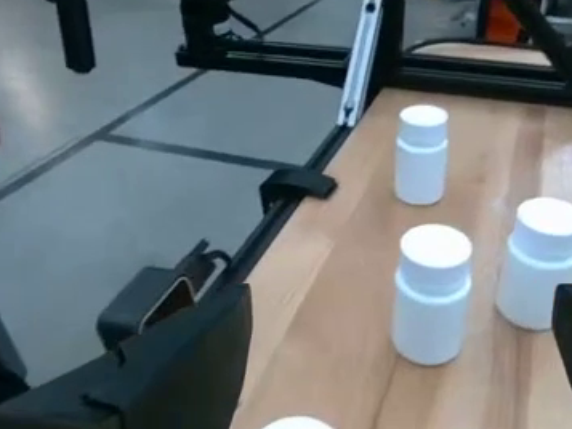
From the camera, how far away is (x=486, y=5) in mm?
2256

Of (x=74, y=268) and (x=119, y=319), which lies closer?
(x=119, y=319)

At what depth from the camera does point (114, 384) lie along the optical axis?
66 millimetres

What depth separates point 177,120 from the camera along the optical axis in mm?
2466

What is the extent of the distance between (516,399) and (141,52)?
134.76 inches

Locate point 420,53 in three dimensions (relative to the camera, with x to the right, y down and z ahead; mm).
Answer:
(169, -201, 631)

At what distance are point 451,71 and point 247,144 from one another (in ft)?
5.518

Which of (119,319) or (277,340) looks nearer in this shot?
(119,319)

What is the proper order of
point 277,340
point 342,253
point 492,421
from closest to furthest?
point 492,421 → point 277,340 → point 342,253

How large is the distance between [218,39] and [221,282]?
417 millimetres

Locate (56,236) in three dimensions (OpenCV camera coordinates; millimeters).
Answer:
(-748, 72, 1808)

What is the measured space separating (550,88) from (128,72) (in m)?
2.871

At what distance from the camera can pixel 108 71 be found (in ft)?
10.181

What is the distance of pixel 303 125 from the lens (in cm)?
233.4

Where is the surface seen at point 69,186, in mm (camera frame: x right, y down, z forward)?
(-809, -106, 2068)

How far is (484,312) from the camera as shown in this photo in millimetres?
302

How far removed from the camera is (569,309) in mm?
93

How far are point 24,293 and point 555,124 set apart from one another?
5.000 feet

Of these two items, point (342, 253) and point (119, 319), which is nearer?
point (119, 319)

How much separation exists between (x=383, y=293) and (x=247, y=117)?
2188 millimetres

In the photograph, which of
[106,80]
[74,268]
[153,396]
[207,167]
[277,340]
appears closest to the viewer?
[153,396]

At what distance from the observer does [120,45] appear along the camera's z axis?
3475 millimetres

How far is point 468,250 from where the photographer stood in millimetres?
245
